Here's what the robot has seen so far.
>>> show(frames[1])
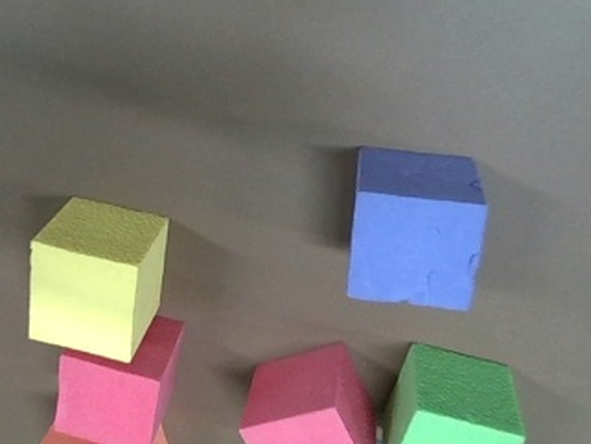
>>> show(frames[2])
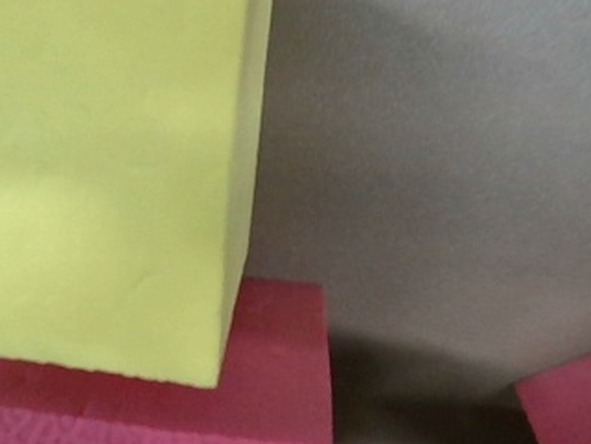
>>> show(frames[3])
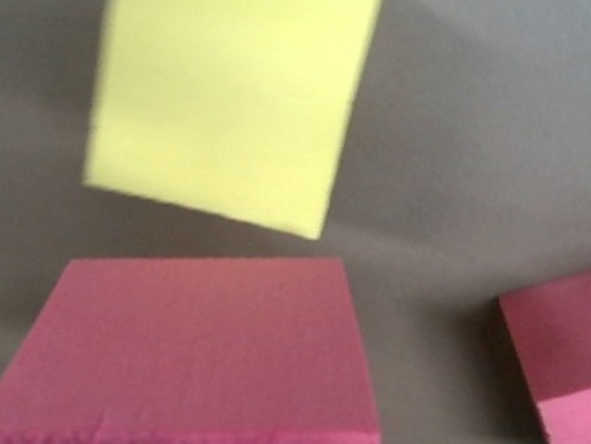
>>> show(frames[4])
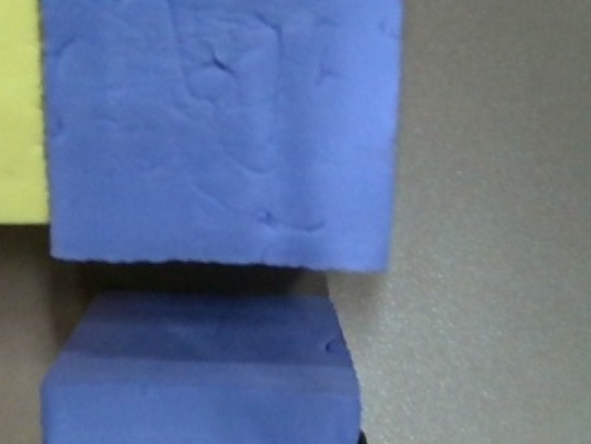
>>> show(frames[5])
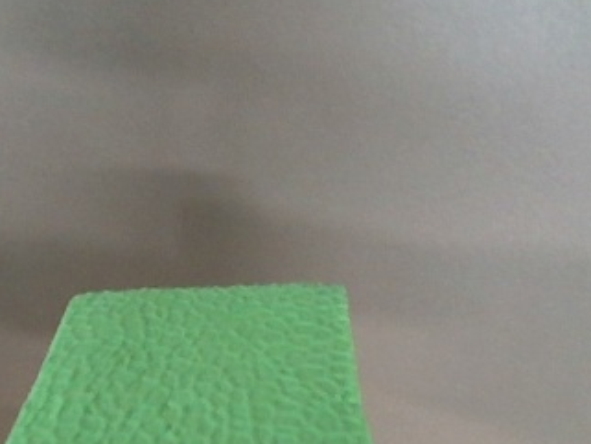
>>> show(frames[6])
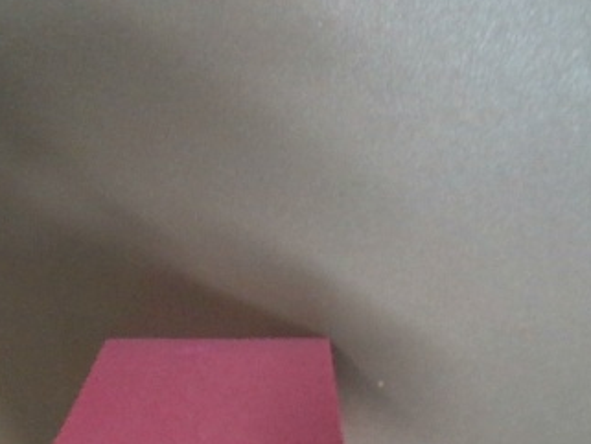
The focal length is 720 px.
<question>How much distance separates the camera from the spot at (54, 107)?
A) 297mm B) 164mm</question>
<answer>B</answer>
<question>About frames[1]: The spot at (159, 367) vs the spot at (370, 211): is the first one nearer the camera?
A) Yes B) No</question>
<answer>B</answer>
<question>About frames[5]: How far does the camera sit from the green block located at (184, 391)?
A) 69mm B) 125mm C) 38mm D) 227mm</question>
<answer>B</answer>
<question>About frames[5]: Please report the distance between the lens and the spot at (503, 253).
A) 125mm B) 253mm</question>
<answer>B</answer>
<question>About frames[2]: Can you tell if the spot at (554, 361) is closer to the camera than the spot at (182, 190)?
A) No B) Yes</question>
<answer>A</answer>
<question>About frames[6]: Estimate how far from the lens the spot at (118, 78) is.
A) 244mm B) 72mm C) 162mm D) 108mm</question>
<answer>C</answer>
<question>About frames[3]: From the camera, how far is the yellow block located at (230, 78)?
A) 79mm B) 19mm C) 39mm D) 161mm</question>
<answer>D</answer>
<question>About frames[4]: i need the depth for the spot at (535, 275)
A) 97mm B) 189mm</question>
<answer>B</answer>
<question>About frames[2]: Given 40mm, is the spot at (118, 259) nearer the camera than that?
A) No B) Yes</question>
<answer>A</answer>
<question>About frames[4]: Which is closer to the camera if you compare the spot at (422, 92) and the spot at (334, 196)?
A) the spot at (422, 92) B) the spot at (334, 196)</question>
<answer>B</answer>
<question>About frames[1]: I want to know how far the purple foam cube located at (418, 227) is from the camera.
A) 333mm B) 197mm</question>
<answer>A</answer>
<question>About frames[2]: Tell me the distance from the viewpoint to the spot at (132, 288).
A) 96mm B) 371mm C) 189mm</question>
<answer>A</answer>
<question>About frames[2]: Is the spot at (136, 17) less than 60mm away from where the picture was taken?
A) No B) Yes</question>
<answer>A</answer>
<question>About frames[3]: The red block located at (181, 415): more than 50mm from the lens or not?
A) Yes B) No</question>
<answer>A</answer>
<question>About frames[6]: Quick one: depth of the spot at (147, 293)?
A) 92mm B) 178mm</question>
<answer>B</answer>
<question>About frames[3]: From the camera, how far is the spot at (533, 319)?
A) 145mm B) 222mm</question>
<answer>B</answer>
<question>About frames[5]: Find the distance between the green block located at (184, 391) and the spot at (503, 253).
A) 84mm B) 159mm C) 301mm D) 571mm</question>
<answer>B</answer>
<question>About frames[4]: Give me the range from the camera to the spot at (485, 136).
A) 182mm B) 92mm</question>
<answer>A</answer>
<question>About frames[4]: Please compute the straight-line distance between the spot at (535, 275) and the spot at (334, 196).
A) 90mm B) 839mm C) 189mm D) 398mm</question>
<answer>A</answer>
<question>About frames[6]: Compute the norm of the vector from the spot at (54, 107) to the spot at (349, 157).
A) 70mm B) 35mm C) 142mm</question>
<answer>A</answer>
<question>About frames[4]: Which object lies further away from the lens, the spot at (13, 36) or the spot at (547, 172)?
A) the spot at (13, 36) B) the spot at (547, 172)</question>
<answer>B</answer>
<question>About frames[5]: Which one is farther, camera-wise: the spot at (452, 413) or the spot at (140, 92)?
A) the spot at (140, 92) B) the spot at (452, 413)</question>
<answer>B</answer>
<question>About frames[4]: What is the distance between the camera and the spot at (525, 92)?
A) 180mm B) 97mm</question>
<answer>A</answer>
